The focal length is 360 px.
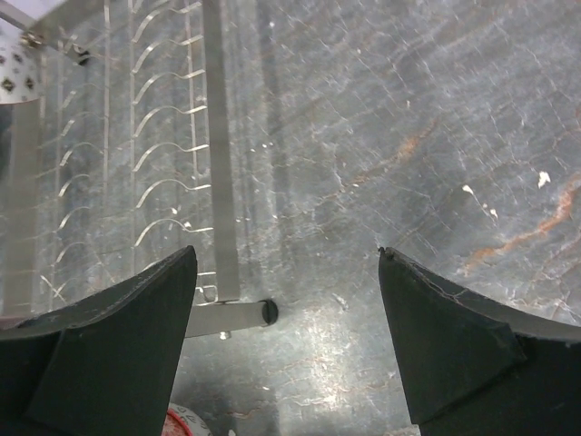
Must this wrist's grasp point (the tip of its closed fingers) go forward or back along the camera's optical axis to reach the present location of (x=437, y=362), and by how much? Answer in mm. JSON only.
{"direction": "back", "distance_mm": 58}

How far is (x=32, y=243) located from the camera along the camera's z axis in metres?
0.409

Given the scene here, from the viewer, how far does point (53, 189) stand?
491 millimetres

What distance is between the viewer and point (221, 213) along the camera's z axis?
0.898 feet

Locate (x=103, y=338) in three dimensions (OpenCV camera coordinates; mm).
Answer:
(-40, 25, 75)

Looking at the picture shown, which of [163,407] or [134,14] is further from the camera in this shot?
[134,14]

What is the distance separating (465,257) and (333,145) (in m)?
0.141

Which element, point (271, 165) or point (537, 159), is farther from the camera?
point (271, 165)

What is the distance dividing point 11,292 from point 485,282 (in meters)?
0.463

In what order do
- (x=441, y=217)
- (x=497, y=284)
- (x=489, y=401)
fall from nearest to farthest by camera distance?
(x=489, y=401) → (x=497, y=284) → (x=441, y=217)

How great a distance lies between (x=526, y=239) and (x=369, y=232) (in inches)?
4.29

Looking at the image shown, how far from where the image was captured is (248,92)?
1.204 ft

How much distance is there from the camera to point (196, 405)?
0.336 metres

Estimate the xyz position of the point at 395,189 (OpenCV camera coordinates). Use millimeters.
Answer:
(85, -24, 286)

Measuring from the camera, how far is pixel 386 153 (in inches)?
11.56

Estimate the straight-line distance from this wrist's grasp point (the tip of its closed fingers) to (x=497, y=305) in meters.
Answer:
0.082

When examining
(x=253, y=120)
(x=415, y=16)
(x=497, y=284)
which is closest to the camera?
(x=497, y=284)

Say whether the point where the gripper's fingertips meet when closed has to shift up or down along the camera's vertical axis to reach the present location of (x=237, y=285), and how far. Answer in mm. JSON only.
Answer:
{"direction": "down", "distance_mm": 34}

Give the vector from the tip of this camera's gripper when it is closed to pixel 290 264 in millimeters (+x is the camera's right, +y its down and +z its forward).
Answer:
(2, 24, 166)

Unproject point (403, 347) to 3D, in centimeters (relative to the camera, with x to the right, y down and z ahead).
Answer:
(3.8, 4.3, 11.8)

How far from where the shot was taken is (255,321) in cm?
29.2

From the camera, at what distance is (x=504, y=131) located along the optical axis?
10.14 inches

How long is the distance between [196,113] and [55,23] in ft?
1.086

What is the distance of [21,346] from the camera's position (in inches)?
2.09

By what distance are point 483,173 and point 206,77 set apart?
0.229m

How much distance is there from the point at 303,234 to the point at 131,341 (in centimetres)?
23.3
